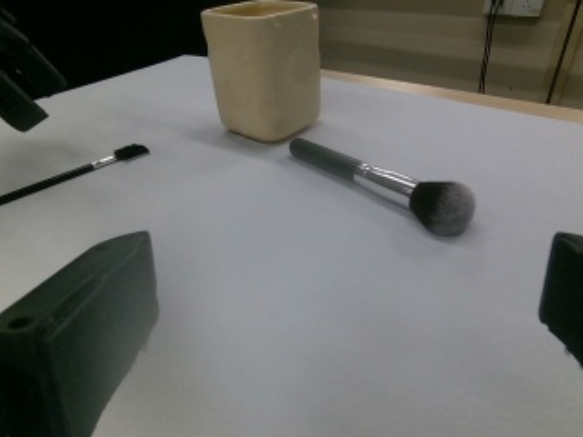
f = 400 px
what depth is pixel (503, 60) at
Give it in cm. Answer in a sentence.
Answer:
The photo places pixel (503, 60) at a depth of 129.7 centimetres.
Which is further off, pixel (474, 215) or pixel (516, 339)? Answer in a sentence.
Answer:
For pixel (474, 215) versus pixel (516, 339), the deeper object is pixel (474, 215).
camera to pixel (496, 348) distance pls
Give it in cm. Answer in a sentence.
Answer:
Along the camera's viewing axis, pixel (496, 348) is 17.6 centimetres out.
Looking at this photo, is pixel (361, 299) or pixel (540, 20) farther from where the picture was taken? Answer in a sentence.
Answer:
From the camera's viewpoint, the farther of pixel (361, 299) and pixel (540, 20) is pixel (540, 20).
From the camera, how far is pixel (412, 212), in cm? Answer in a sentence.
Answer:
The z-distance from the camera to pixel (412, 212) is 25.4 centimetres.
